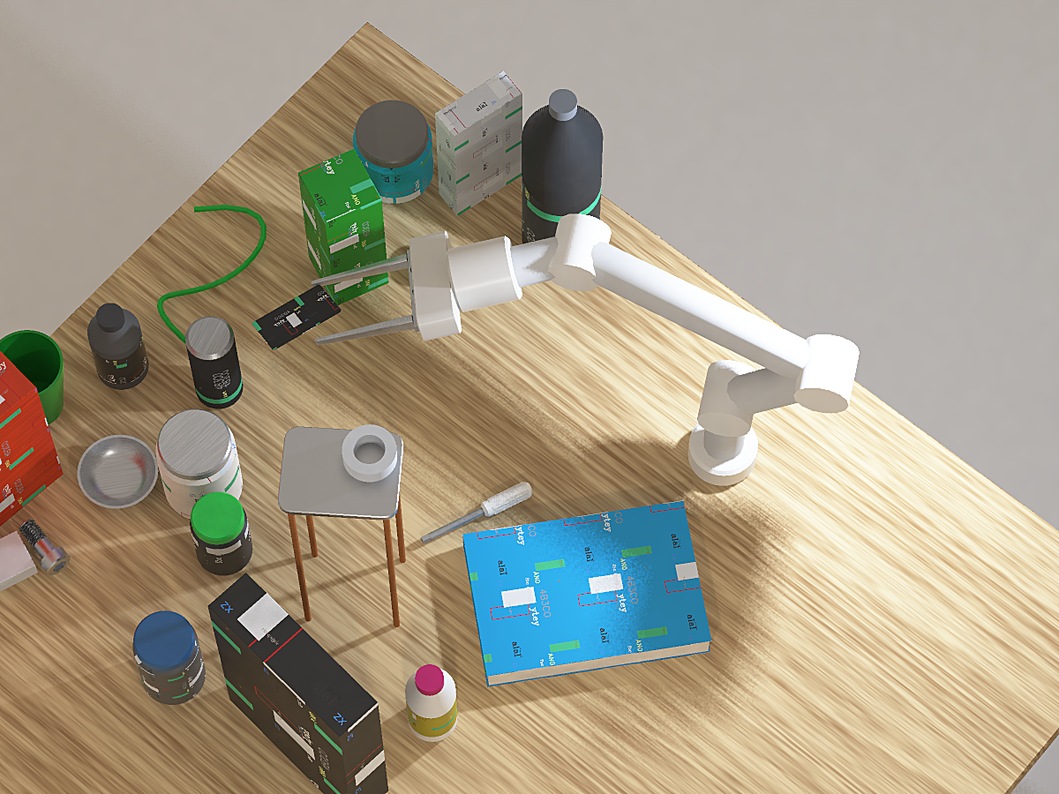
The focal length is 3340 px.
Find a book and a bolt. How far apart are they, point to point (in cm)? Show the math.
Book: at (586, 593), depth ≈ 359.0 cm
Bolt: at (45, 548), depth ≈ 362.2 cm
Difference in the image plane ≈ 58.8 cm
Depth difference = 362.2 - 359.0 = 3.2 cm
Straight-line distance = sqrt(difference in the image plane^2 + depth difference^2) = sqrt(58.8^2 + 3.2^2) = 58.9 cm
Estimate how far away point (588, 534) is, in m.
3.62
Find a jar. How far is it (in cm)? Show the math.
Location: (168, 657)
Opposite edges: (137, 665), (199, 650)
Size in pixels = sqrt((199 - 137)^2 + (665 - 650)^2) = 64 px
Physical size ≈ 6.7 cm
Depth = focal length * physical size / size in pixels = 3340 * 6.7 / 64 = 349.7 cm
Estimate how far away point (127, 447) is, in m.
3.69
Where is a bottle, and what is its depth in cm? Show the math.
Location: (431, 703)
Opposite edges: (406, 704), (455, 701)
Size in pixels = sqrt((455 - 406)^2 + (704 - 701)^2) = 49 px
Physical size ≈ 5.1 cm
Depth = focal length * physical size / size in pixels = 3340 * 5.1 / 49 = 347.6 cm
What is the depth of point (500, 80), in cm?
368.6
